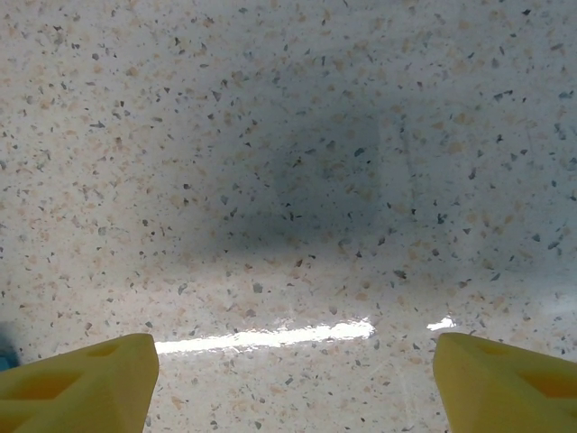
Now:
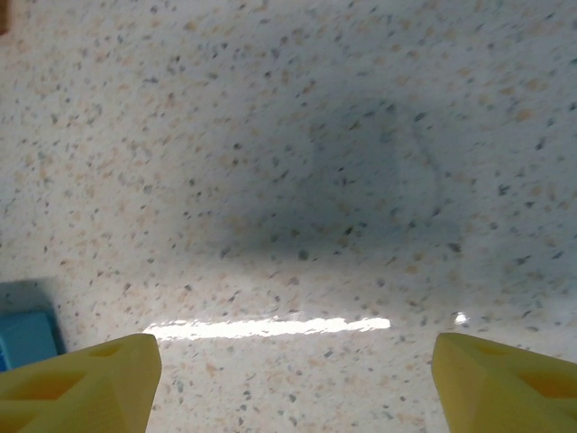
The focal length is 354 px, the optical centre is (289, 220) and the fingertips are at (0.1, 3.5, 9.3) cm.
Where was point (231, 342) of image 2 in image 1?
[195, 374]
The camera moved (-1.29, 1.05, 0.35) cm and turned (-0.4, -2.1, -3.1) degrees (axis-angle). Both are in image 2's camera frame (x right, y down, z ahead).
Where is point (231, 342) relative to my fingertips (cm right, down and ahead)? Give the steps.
Match in image 1: (195, 374)
Lens distortion: small
With the camera's turn undone = (195, 374) rotated by (0.4, 2.1, 3.1) degrees = (201, 365)
Shift in x = 201 - 231 = -30 px
Pixels from centre = 201 - 289 = -88 px
Depth = (focal length * move right - pixels from centre * move ahead) / shift = (354 * (-1.29) - (-88) * 0.35) / (-30) = (-456.66 - (-30.8)) / (-30) = -425.86 / (-30) = 14.2 cm
Right of the camera = (x - centre x) * depth / focal length = (231 - 289) * 14.2 / 354 = -2.3 cm
Down from the camera = (y - centre y) * depth / focal length = (342 - 220) * 14.2 / 354 = 4.9 cm
From the fingertips = (right, down, depth) - fingertips = (-2.3, 4.9, 14.2) - (0.1, 3.5, 9.3) = (-2.4, 1.4, 4.9) cm
Between the fingers? no
